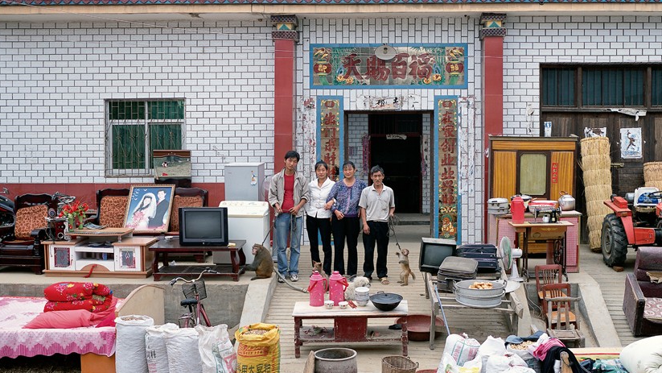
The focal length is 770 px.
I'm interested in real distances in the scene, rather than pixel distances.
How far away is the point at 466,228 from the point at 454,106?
2127 millimetres

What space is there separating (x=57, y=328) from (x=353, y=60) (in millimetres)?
6845

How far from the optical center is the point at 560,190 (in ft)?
41.1

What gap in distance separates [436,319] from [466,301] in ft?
2.33

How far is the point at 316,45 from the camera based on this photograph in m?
13.4

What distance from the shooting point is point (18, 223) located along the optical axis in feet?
40.0

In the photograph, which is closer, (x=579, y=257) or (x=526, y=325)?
(x=526, y=325)

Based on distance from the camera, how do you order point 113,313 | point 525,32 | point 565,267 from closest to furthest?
1. point 113,313
2. point 565,267
3. point 525,32

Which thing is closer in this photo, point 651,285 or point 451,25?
point 651,285

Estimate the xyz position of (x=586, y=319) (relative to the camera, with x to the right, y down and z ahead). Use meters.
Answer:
(3.37, 1.75, 9.97)

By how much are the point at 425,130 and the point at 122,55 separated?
7.31 m

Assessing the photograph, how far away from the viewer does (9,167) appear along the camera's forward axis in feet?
45.1

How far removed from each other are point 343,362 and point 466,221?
19.8 feet

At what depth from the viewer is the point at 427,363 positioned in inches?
348

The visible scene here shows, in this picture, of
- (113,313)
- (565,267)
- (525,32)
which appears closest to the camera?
(113,313)

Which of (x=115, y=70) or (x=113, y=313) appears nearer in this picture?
(x=113, y=313)

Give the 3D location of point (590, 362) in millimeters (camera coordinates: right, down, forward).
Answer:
(2442, 1657, 7106)

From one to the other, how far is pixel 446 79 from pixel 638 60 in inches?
132

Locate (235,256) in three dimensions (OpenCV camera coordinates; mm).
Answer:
(-1364, 1000, 11060)

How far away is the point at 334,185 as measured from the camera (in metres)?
11.2

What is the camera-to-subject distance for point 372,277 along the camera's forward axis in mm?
11503

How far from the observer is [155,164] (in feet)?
43.4

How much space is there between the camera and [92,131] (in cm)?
1369
